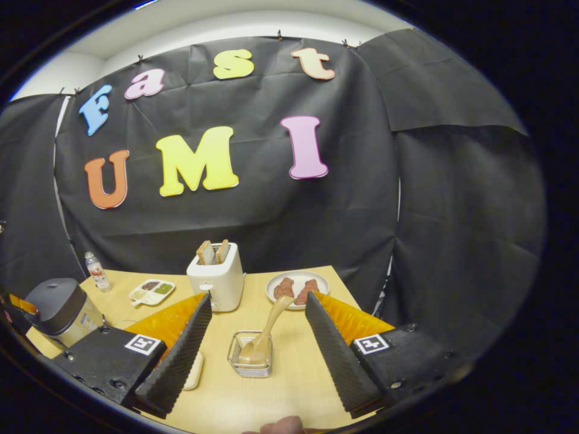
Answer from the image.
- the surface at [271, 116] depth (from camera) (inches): 29.6
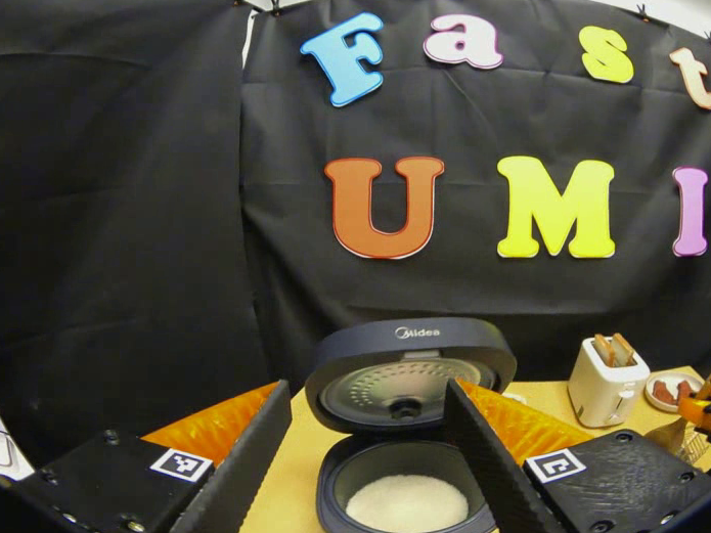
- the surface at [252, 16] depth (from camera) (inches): 29.7
